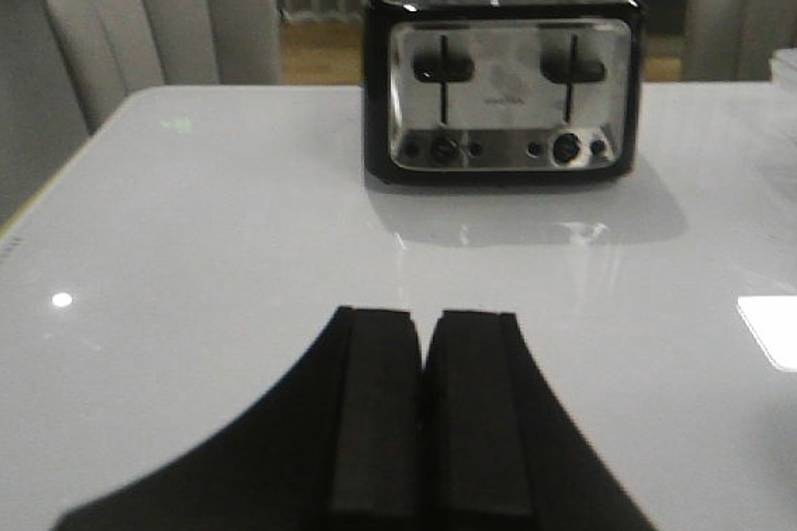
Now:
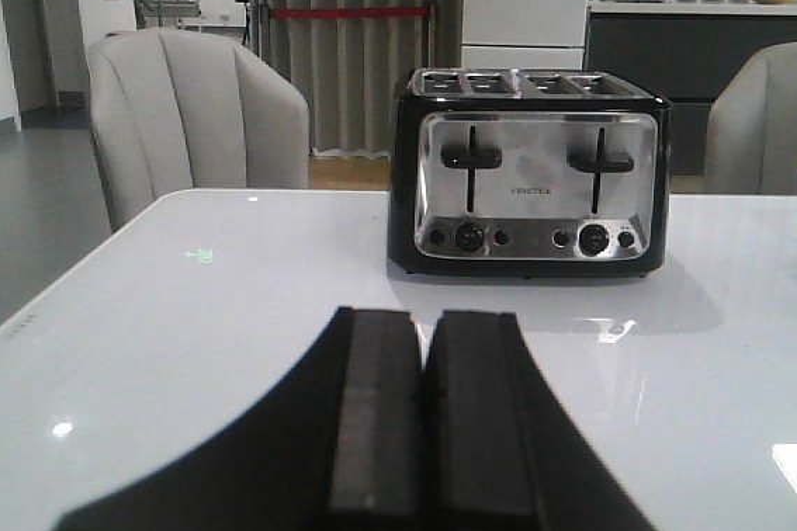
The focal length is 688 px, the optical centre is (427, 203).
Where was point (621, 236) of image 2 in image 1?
[594, 145]
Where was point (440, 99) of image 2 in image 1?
[409, 6]
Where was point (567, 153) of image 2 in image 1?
[540, 63]
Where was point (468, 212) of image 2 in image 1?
[442, 124]
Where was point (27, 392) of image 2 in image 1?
[21, 323]
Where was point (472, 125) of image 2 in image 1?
[443, 35]
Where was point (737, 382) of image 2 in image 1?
[694, 291]
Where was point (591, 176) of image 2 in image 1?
[563, 86]
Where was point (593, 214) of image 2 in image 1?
[566, 123]
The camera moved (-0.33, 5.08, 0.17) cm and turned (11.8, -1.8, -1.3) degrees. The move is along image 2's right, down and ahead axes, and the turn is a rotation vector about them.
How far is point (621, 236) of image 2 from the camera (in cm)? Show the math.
Same point in image 1: (594, 145)
Lens distortion: small
With the camera's turn undone = (594, 145) rotated by (-11.8, 1.8, 1.3) degrees = (618, 291)
Disparity in y = 291 - 236 = 55 px
Pixels from centre = 291 - 203 = 88 px
Depth = (focal length · move down - pixels from centre · move ahead) / disparity = (688 · 5.08 - 88 · 0.17) / 55 = (3495.04 - 14.96) / 55 = 3480.08 / 55 = 63.3 cm
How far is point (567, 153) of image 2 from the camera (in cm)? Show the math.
Same point in image 1: (540, 63)
Lens distortion: small
With the camera's turn undone = (540, 63) rotated by (-11.8, 1.8, 1.3) degrees = (561, 209)
Disparity in y = 209 - 153 = 56 px
Pixels from centre = 209 - 203 = 6 px
Depth = (focal length · move down - pixels from centre · move ahead) / disparity = (688 · 5.08 - 6 · 0.17) / 56 = (3495.04 - 1.02) / 56 = 3494.02 / 56 = 62.4 cm
